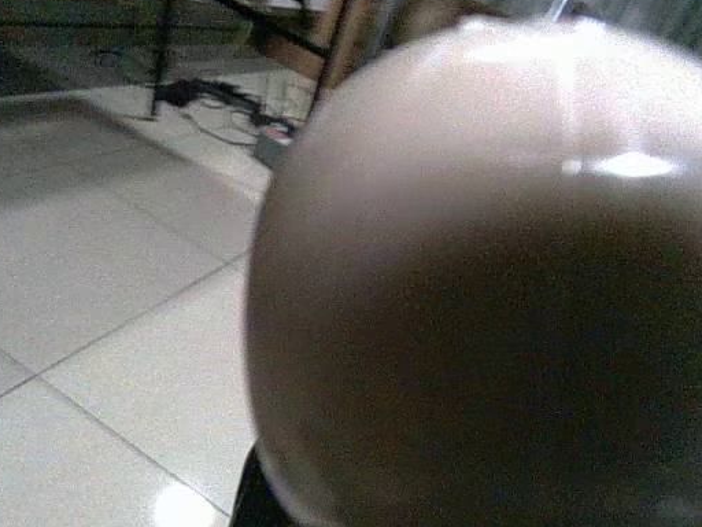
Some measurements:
Question: How far does the camera sit from the spot at pixel 575,190?
Answer: 0.064 m.

Question: Between the spot at pixel 502,474 and the spot at pixel 475,352, what's the distance?
Answer: 0.014 m.

Question: How far is the spot at pixel 424,173 located from the spot at pixel 575,190?
Answer: 0.018 m.

Question: What's the range from the camera to the spot at pixel 484,405?
Answer: 0.062 m.

Question: how far is it the spot at pixel 384,434 to the spot at pixel 484,405
Answer: 0.019 m.

Question: depth from camera for the spot at pixel 361,523
Answer: 0.080 m.

